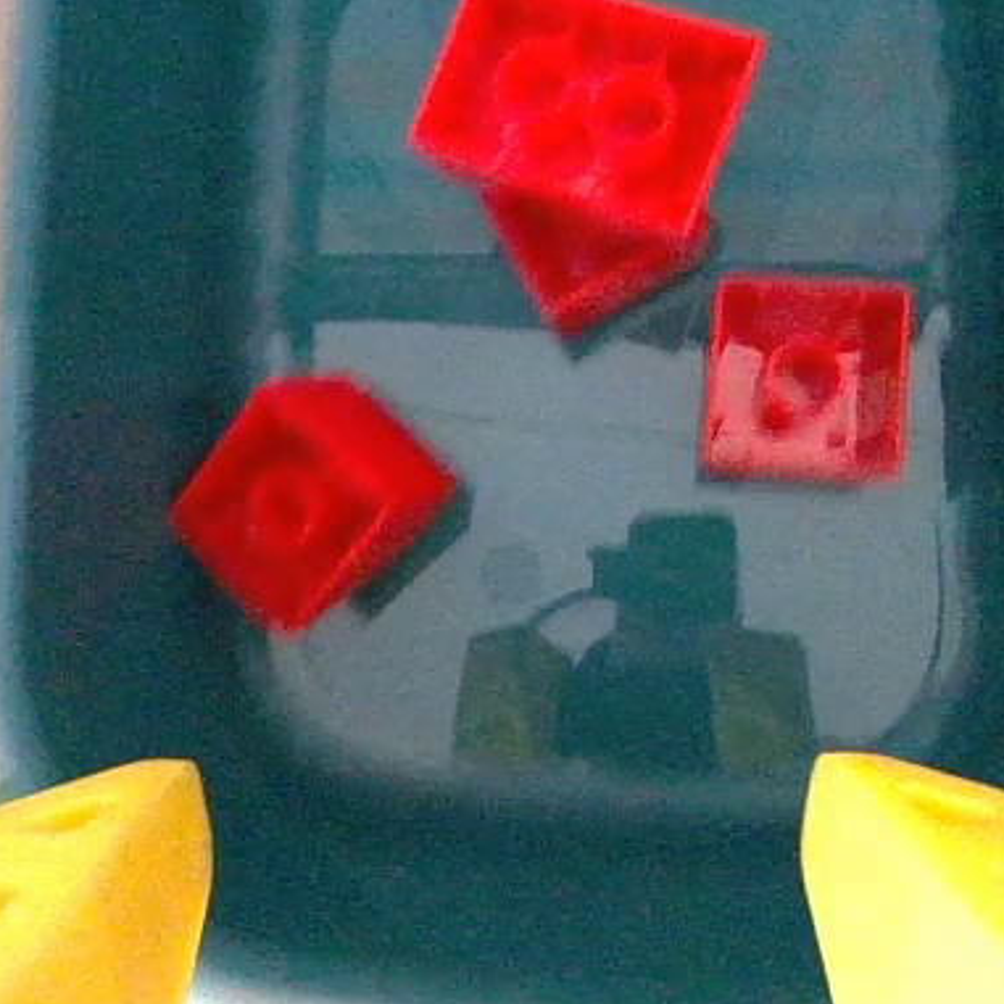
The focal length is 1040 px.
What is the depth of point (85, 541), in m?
0.163
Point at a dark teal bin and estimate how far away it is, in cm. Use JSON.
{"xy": [986, 114], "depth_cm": 18.0}
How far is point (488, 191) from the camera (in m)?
0.190
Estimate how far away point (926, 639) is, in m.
0.185
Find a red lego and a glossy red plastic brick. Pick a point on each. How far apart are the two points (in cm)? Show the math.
Red lego: at (805, 378), depth ≈ 17.7 cm
Glossy red plastic brick: at (320, 486), depth ≈ 18.5 cm
Gap in the image plane ≈ 8.6 cm
Depth gap = 18.5 − 17.7 = 0.8 cm
Distance = √(gap in the image plane² + depth gap²) = √(8.6² + 0.8²) = 8.6 cm
